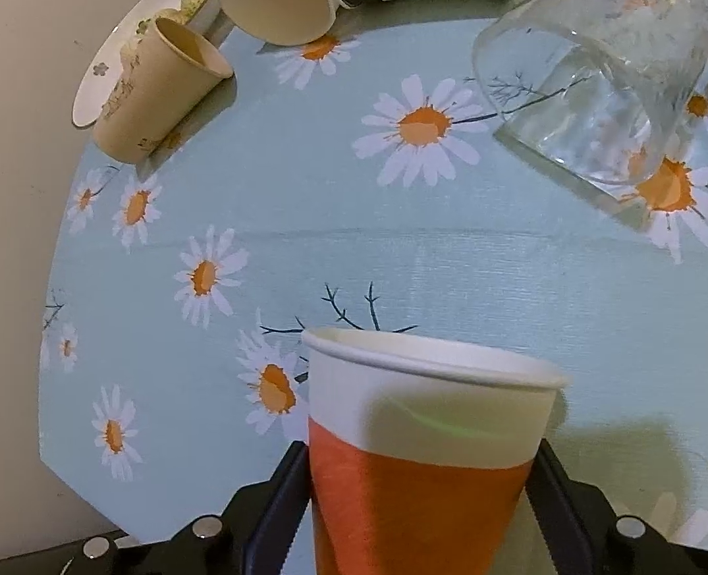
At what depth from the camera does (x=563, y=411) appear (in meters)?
0.125

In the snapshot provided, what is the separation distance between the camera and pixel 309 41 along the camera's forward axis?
0.217 metres

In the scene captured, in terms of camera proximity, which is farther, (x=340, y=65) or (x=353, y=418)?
(x=340, y=65)

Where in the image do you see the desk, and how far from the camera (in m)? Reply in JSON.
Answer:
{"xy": [487, 279], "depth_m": 0.147}

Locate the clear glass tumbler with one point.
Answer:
(602, 68)

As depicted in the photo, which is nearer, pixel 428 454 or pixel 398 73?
pixel 428 454

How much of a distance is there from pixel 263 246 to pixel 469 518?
0.154 m

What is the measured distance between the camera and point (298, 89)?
211 millimetres

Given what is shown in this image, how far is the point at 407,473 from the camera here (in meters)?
0.080

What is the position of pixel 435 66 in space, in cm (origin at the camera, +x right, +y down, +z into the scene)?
(3.5, -11.2, 17.8)

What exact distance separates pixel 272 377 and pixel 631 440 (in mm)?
152

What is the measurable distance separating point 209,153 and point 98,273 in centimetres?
13.1

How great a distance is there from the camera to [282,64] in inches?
8.83

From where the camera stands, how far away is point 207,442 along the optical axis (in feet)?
0.623

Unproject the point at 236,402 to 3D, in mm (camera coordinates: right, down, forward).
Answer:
(-59, 54, 185)

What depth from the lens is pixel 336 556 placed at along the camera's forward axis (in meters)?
0.092

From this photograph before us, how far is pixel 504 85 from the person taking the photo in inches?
6.30

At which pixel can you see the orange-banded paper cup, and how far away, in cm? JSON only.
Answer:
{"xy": [413, 496], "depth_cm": 8.0}

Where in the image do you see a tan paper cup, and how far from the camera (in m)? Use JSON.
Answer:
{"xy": [157, 88], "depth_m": 0.206}

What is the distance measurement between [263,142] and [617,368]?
0.203 metres

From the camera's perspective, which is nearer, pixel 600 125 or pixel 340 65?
pixel 600 125
